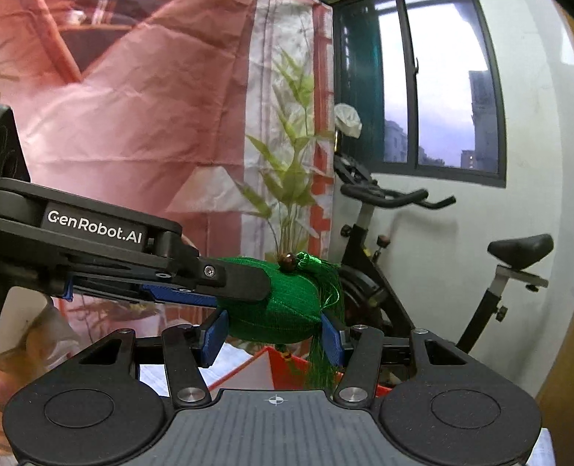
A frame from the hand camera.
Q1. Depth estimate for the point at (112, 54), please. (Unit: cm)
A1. 44.1cm

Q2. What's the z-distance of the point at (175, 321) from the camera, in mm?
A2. 679mm

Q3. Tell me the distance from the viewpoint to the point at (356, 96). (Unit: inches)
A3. 60.3in

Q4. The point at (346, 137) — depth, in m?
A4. 1.485m

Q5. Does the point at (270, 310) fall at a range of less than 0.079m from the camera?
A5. no

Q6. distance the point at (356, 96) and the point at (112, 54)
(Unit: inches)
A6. 56.6in

